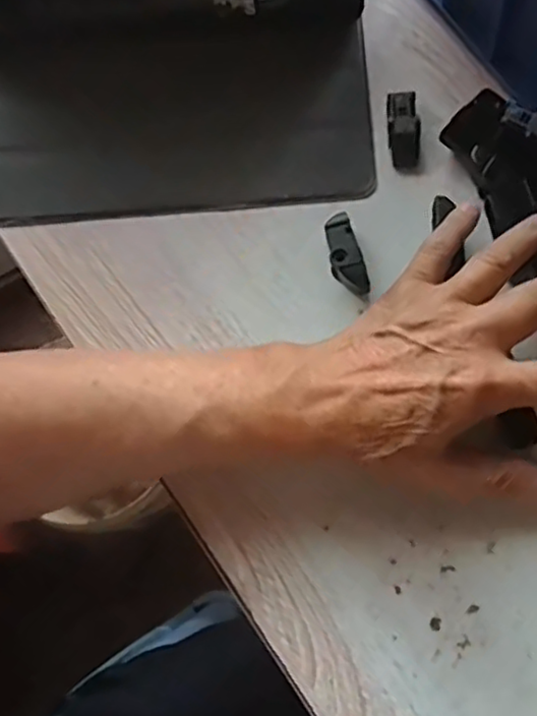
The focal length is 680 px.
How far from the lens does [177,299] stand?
16.09 inches

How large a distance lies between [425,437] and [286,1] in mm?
286

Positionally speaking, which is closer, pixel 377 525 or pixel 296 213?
pixel 377 525

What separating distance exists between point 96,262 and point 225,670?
0.310 metres

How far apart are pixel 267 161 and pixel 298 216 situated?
4.3 cm

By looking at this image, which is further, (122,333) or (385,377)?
(122,333)

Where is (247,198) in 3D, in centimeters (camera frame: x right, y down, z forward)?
(-1.0, -9.6, 42.4)

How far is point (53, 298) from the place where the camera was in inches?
16.48

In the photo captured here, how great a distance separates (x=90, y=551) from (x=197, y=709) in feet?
2.307

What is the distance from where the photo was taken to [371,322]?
1.126 feet

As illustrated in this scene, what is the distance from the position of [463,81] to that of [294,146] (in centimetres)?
11.3

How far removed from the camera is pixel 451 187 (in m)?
0.406

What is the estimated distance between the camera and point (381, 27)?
441 millimetres

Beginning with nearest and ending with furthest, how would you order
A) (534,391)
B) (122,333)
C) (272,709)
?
1. (534,391)
2. (122,333)
3. (272,709)

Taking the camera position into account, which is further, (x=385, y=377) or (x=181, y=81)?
(x=181, y=81)

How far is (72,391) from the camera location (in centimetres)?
33.5

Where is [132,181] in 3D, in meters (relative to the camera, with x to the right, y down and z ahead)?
(-0.080, -0.107, 0.435)

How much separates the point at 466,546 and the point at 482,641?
0.048 metres

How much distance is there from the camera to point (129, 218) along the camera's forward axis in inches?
17.00

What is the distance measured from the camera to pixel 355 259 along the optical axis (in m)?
0.384

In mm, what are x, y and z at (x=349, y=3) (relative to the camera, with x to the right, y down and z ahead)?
(52, -218, 428)

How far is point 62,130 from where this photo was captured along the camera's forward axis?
1.451ft

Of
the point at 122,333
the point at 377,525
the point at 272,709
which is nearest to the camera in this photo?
the point at 377,525
